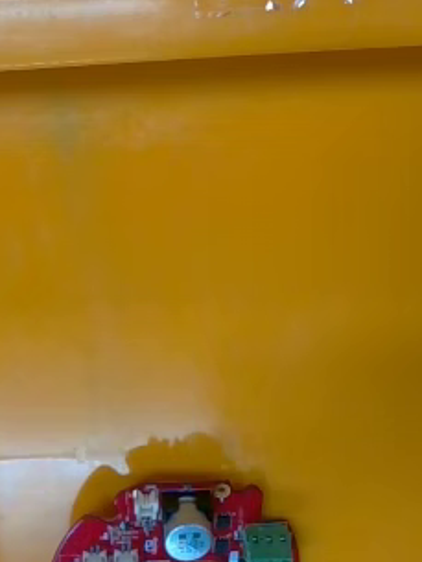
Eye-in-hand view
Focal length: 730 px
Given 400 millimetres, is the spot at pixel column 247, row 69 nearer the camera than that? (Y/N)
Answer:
Y
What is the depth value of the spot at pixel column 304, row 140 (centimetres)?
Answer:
21.2
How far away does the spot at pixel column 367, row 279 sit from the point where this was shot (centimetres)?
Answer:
22.7
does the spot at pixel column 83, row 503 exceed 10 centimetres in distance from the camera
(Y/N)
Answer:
Y
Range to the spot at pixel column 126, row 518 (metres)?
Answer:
0.254
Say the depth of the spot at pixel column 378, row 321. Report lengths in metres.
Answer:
0.233
